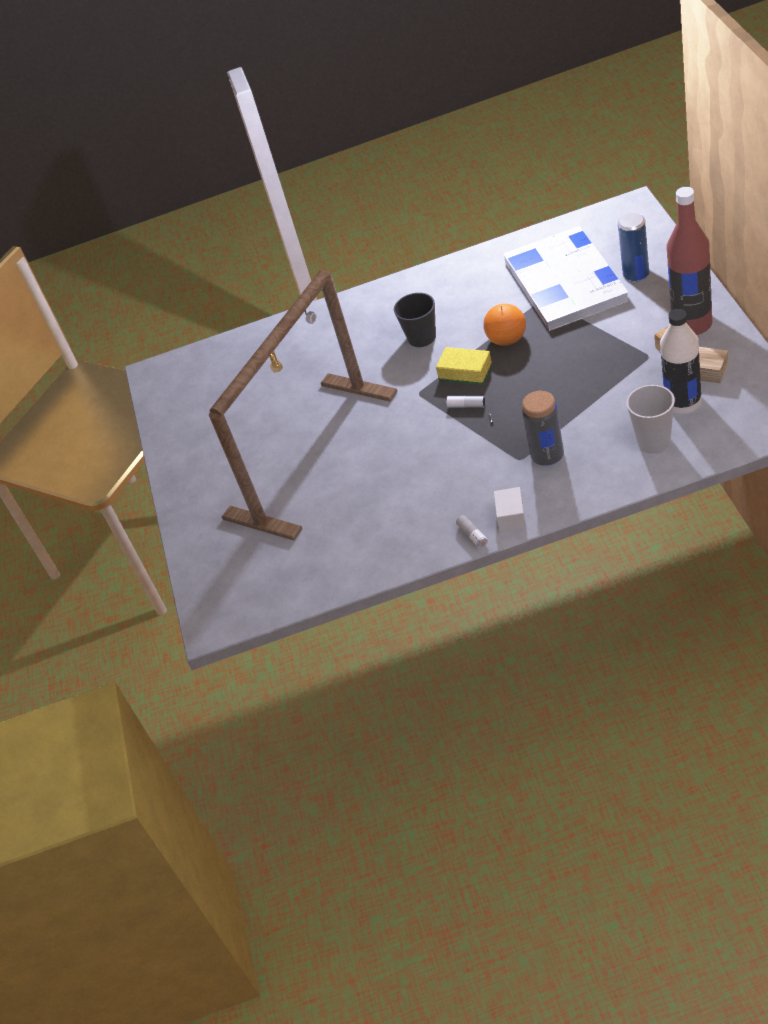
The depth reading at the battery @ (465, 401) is 253 cm.
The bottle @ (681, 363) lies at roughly 233 cm from the camera.
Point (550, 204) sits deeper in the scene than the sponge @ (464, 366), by 187 cm.
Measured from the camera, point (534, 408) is 231 cm away.
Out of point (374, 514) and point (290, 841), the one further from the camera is point (290, 841).
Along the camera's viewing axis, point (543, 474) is 239 cm out.
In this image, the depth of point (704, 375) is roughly 245 cm.
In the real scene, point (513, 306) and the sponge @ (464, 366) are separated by 16 cm, point to point.
